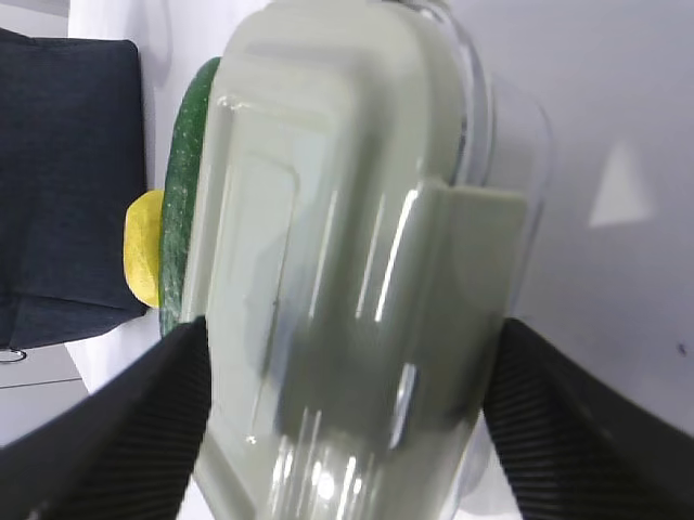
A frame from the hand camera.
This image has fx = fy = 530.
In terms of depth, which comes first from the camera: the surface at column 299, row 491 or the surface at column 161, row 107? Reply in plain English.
Measured from the camera, the closer of the surface at column 299, row 491 and the surface at column 161, row 107 is the surface at column 299, row 491.
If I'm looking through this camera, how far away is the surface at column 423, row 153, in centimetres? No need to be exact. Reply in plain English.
The surface at column 423, row 153 sits 9 centimetres from the camera.
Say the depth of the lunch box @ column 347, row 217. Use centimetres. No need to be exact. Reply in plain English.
From the viewpoint of this photo, the lunch box @ column 347, row 217 is 10 centimetres away.
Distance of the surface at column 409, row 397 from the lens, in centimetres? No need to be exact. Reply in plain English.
In camera coordinates, the surface at column 409, row 397 has a depth of 10 centimetres.
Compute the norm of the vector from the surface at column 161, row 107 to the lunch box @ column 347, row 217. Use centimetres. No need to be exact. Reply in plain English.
distance from the surface at column 161, row 107 to the lunch box @ column 347, row 217 is roughly 35 centimetres
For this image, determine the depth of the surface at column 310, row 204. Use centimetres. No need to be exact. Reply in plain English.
Along the camera's viewing axis, the surface at column 310, row 204 is 10 centimetres out.
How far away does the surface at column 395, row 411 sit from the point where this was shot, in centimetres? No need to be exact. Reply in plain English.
Judging by eye, the surface at column 395, row 411 is 10 centimetres from the camera.
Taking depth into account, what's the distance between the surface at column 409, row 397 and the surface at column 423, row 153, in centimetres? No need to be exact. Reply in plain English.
The distance of the surface at column 409, row 397 from the surface at column 423, row 153 is about 4 centimetres.
